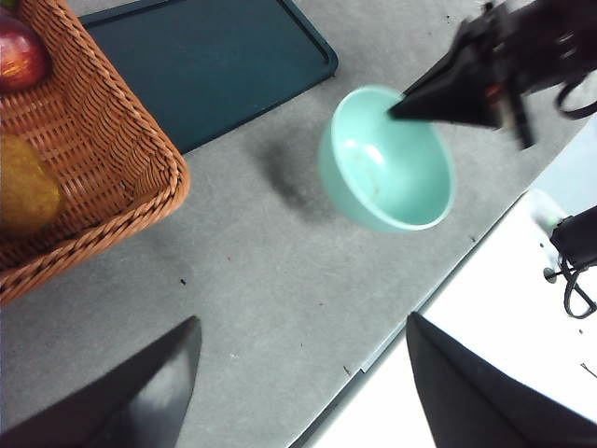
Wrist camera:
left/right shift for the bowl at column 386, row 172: 3.0 inches to the right
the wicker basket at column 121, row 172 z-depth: 13.5 inches
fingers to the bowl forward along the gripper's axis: 11.6 inches
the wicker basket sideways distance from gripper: 5.9 inches to the left
